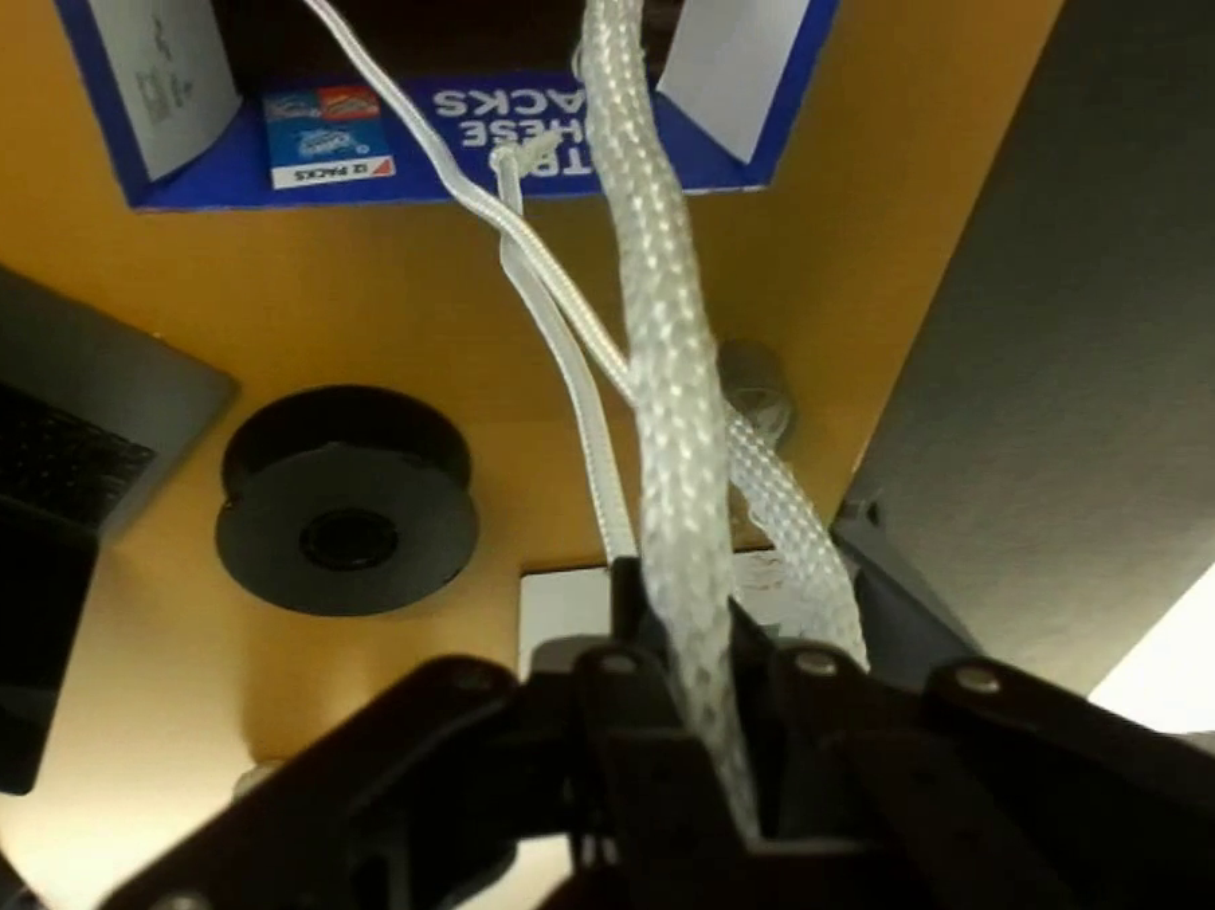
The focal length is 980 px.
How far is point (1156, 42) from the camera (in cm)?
168.1
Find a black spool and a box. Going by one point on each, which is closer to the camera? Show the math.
Black spool: at (349, 514), depth ≈ 73.0 cm
Box: at (188, 62), depth ≈ 35.7 cm
Comparison: 35.7 < 73.0
Answer: box
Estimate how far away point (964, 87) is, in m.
0.596
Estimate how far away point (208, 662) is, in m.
0.978
